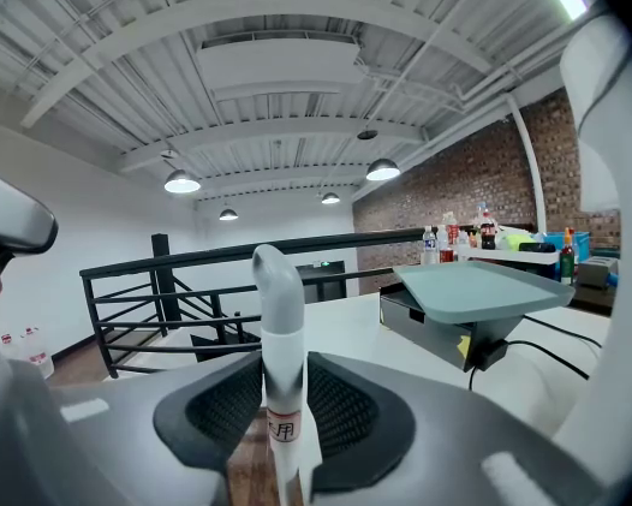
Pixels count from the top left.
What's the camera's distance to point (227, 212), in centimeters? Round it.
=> about 447 centimeters
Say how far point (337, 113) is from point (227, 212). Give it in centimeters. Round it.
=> about 350 centimeters
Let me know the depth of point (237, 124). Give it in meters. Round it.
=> about 2.38 meters
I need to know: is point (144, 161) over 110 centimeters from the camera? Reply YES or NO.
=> YES
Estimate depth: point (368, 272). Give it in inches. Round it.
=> about 42 inches
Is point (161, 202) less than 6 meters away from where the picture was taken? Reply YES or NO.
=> YES
